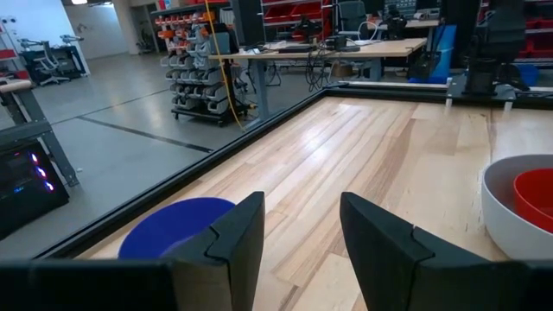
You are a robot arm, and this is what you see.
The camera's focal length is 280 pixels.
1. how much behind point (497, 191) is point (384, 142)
8.2 inches
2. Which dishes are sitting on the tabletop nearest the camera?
A blue bowl, a white bowl and a red bowl
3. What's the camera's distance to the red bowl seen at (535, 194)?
11.8 inches
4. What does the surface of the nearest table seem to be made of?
It seems to be made of light-coloured wood.
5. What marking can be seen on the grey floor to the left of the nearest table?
A dark straight line
